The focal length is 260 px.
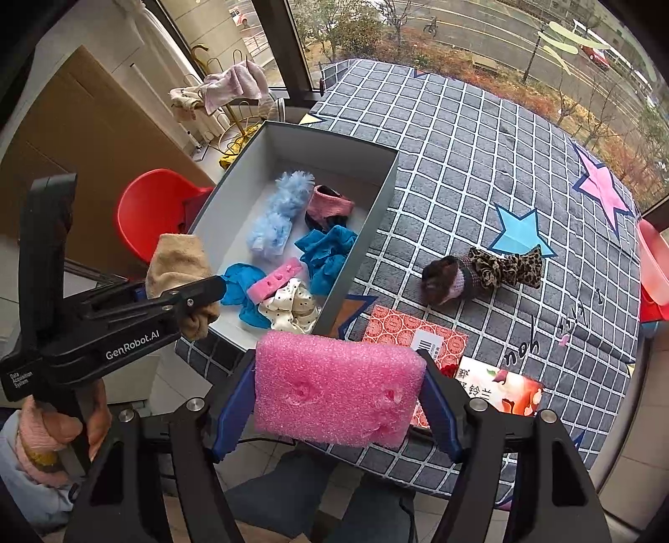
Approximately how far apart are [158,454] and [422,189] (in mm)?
406

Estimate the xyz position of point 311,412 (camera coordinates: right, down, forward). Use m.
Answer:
(-0.011, 0.054, 0.100)

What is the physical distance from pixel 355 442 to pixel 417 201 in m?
0.335

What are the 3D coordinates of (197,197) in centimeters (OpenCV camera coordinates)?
(-44.7, -28.1, 70.3)

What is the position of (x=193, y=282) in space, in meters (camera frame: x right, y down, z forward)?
(-0.100, -0.001, 0.160)

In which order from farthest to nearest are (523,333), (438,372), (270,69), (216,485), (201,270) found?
(270,69) → (523,333) → (201,270) → (438,372) → (216,485)

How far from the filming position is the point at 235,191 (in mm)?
331

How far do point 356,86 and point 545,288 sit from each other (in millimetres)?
522

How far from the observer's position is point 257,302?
0.968ft

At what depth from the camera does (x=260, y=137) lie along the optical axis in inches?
12.48

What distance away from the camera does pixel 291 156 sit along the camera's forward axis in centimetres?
38.0

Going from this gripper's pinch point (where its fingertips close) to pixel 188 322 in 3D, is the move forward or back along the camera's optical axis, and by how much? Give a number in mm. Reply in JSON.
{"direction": "forward", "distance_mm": 38}

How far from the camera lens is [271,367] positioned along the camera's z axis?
0.328 ft

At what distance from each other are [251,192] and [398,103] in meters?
0.330

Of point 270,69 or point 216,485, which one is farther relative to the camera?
point 270,69

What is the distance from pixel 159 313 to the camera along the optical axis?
11.0 centimetres

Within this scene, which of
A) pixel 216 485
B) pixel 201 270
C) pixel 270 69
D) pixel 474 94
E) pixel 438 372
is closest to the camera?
pixel 216 485

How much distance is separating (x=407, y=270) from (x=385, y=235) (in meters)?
0.058

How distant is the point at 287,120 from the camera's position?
3.533ft

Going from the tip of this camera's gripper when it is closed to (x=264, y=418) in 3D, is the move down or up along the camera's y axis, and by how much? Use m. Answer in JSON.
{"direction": "down", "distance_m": 0.023}

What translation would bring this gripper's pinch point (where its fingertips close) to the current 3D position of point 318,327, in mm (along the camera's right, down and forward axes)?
(-20, 6, 125)

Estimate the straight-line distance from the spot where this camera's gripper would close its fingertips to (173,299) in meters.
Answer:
0.103

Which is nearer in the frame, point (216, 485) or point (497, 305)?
point (216, 485)

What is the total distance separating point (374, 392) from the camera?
0.098m

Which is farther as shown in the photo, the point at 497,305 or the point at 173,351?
the point at 173,351

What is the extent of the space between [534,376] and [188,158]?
1163mm

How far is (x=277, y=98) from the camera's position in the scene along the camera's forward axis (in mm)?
874
